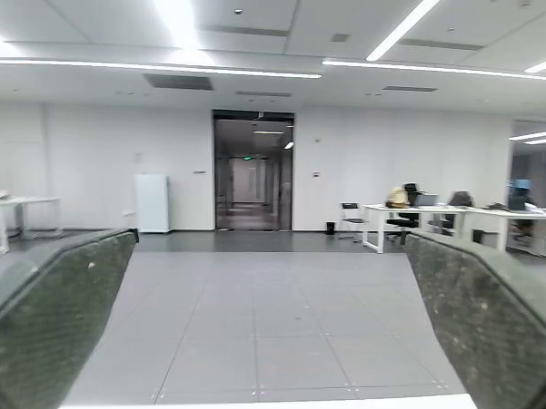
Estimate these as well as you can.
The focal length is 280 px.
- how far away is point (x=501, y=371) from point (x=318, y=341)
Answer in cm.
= 185.6
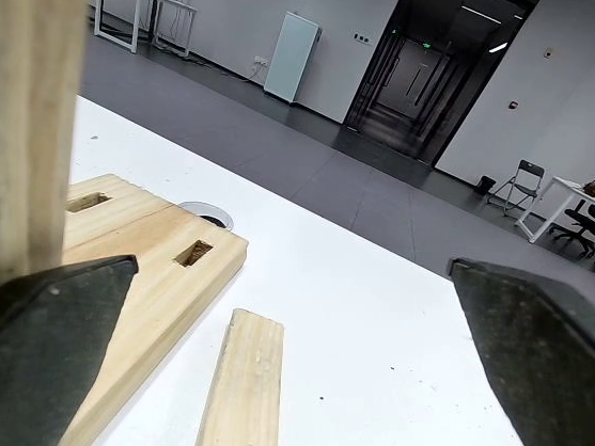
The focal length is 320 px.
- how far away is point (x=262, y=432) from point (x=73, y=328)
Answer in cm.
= 12.5
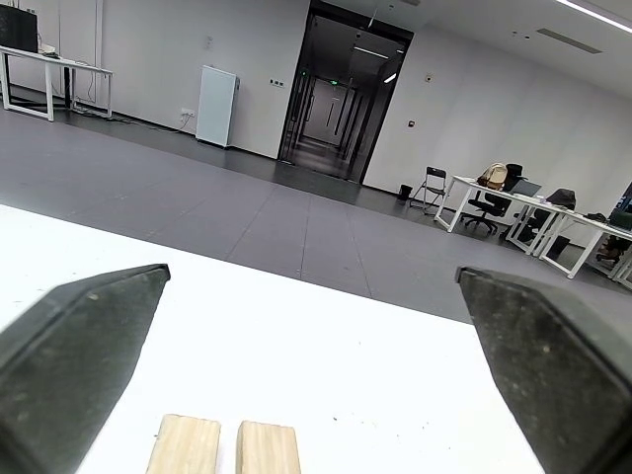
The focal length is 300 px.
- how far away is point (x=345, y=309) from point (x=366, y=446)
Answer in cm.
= 17.5
